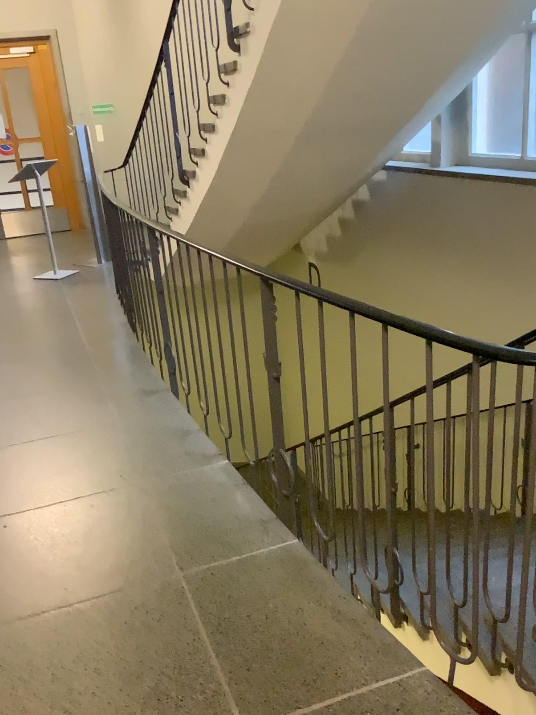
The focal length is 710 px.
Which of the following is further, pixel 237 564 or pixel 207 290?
pixel 207 290

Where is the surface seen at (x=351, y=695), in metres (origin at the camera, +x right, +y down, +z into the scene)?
(0.21, 0.84, 1.75)

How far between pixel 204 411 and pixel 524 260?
8.66ft

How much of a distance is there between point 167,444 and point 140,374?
0.98 meters

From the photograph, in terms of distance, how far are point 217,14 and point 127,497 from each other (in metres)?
3.04

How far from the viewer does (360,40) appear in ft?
11.9

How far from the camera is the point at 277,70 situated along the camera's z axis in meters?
3.88

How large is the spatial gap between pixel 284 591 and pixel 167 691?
1.60ft

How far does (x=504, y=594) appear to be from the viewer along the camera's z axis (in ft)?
6.62

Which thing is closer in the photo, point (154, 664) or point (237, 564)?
point (154, 664)

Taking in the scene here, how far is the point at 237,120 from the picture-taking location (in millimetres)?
4328

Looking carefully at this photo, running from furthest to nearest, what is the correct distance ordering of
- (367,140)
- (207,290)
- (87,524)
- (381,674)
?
(367,140)
(207,290)
(87,524)
(381,674)

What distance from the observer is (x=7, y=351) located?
15.3 ft

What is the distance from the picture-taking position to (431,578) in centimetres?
235

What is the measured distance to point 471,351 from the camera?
156cm

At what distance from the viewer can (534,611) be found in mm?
1759

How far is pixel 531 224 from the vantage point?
15.0 feet

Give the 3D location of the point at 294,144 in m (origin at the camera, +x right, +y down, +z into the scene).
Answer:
(0.17, -1.37, 4.59)

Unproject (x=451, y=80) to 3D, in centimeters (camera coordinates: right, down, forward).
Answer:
(107, -162, 422)

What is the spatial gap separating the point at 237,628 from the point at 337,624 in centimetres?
28

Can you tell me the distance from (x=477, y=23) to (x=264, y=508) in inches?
108

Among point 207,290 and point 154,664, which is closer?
point 154,664

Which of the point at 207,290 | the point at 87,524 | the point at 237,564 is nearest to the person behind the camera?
the point at 237,564
